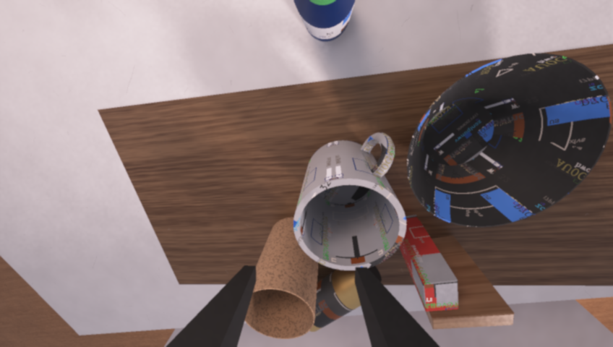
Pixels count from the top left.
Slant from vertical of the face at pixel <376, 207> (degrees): 0
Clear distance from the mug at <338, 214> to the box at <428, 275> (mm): 48
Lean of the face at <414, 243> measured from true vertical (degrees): 0
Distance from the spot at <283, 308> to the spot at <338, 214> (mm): 127
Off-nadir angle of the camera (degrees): 24
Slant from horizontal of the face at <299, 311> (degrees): 90
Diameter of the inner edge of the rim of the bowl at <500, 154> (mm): 139
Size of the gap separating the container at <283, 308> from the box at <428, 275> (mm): 101
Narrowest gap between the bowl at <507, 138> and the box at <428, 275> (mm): 35
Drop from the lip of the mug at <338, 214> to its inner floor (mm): 102
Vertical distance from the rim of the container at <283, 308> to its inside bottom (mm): 109
